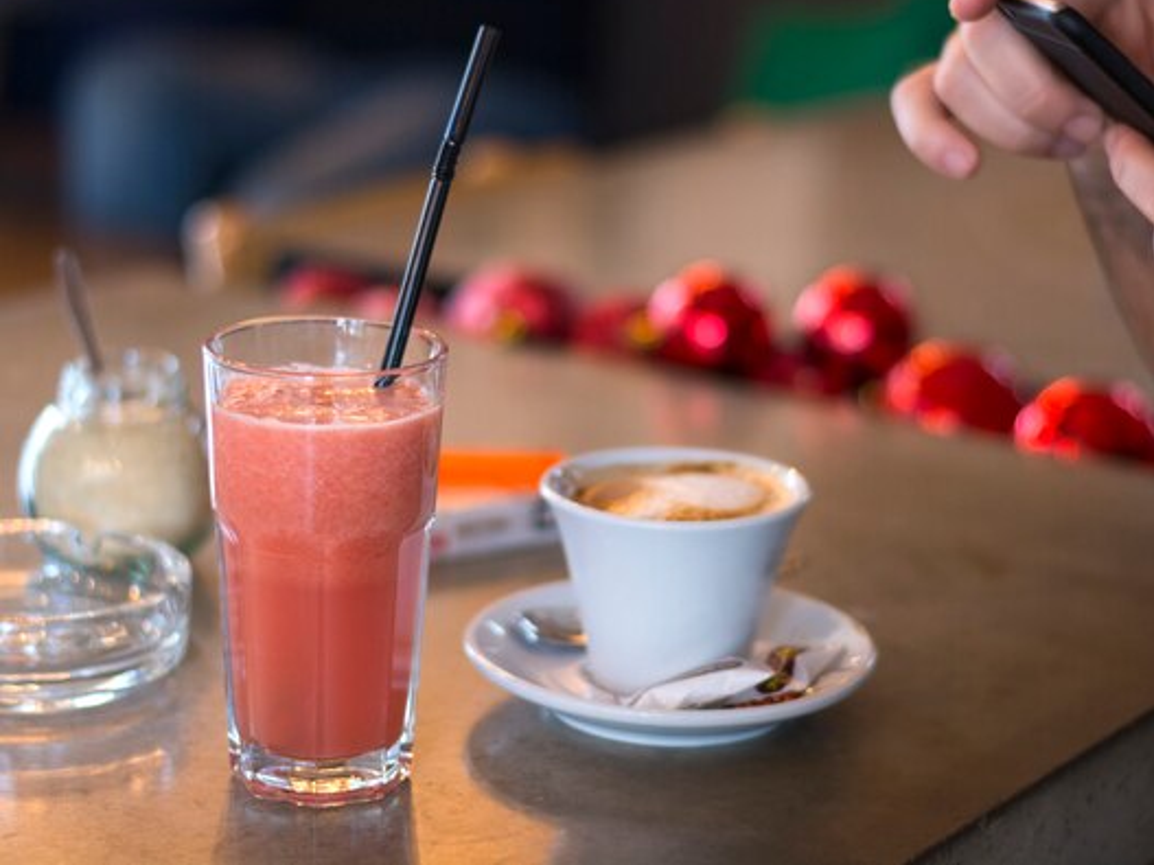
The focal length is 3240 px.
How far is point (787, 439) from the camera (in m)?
1.483
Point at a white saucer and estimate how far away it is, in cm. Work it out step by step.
Pixel: (662, 725)
Edges: (474, 664), (868, 673)
Span in the image = sqrt((868 - 474)^2 + (673 - 664)^2) = 394 px
True span: about 13.6 cm
Depth = focal length * true span / span in the image = 3240 * 13.6 / 394 = 111.8 cm
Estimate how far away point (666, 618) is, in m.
1.102
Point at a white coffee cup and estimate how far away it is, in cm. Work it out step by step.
Pixel: (668, 568)
Edges: (581, 612), (809, 500)
Span in the image = sqrt((809 - 581)^2 + (612 - 500)^2) = 254 px
True span: about 8.6 cm
Depth = focal length * true span / span in the image = 3240 * 8.6 / 254 = 109.7 cm
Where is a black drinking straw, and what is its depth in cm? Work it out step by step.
Pixel: (439, 200)
Edges: (382, 384), (487, 25)
Span in the image = sqrt((487 - 382)^2 + (384 - 25)^2) = 374 px
True span: about 12.2 cm
Depth = focal length * true span / span in the image = 3240 * 12.2 / 374 = 105.7 cm
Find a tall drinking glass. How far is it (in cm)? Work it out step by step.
Pixel: (322, 546)
Edges: (322, 318), (322, 804)
Span in the image = 804 - 318 = 486 px
True span: about 15.8 cm
Depth = focal length * true span / span in the image = 3240 * 15.8 / 486 = 105.3 cm
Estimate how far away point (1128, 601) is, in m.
1.272
